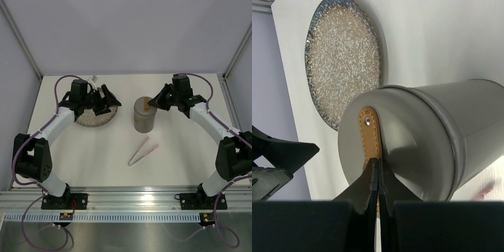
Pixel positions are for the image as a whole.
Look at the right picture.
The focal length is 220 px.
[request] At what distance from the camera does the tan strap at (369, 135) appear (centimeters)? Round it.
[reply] The depth is 14cm.
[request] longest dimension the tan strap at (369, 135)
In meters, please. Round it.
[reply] My estimate is 0.03m.
